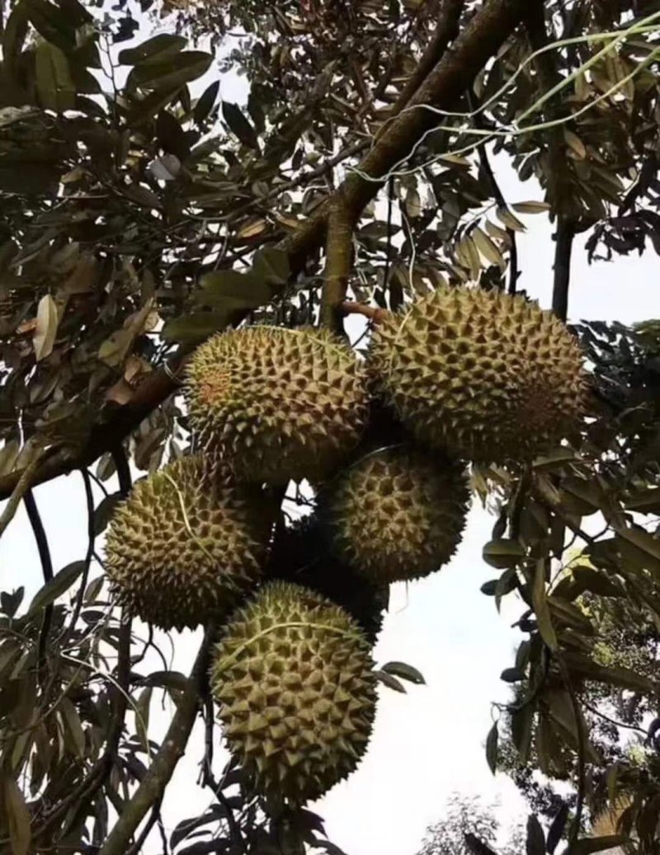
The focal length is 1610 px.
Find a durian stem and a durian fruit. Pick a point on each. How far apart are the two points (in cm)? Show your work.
Durian stem: pixel (337, 265), depth ~ 191.2 cm
Durian fruit: pixel (294, 692), depth ~ 176.2 cm
Gap in the image plane ~ 48.5 cm
Depth gap = 191.2 - 176.2 = 15.0 cm
Straight-line distance = sqrt(gap in the image plane**2 + depth gap**2) = sqrt(48.5**2 + 15.0**2) = 50.8 cm
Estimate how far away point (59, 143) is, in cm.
194.4
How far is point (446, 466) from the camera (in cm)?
191.2
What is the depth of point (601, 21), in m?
2.662
